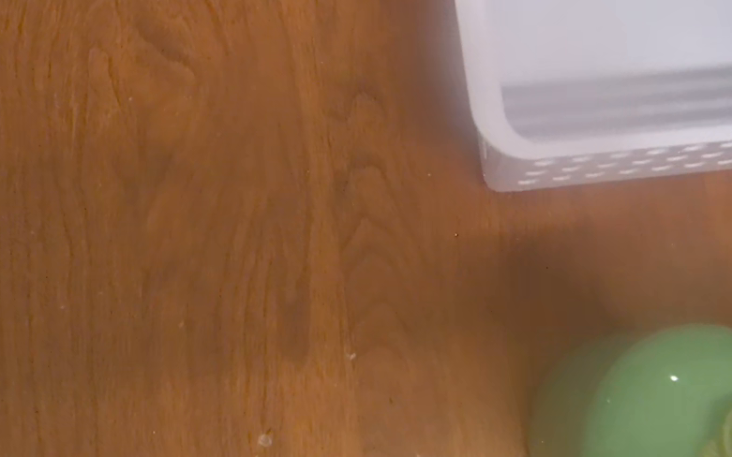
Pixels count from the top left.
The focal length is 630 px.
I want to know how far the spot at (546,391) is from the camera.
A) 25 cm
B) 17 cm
A
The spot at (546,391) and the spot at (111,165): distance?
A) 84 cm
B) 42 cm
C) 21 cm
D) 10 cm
C
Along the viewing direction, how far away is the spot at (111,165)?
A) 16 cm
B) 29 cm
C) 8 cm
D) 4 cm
B
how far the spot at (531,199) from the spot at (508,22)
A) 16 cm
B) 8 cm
B
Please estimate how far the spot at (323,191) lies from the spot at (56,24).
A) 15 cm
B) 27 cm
A
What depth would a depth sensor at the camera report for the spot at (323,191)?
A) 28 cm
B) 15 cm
A
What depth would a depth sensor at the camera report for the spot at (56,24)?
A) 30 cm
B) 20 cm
A
